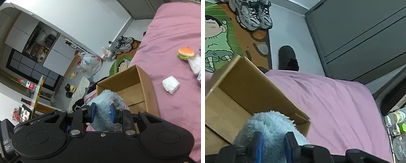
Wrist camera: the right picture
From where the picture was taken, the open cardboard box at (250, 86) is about 11.6 in away.
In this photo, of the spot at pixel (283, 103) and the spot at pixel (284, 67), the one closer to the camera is the spot at pixel (283, 103).
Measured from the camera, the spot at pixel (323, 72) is 58.3 in away.
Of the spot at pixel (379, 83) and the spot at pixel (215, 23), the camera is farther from the spot at pixel (379, 83).
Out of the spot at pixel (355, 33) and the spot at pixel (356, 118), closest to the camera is the spot at pixel (356, 118).
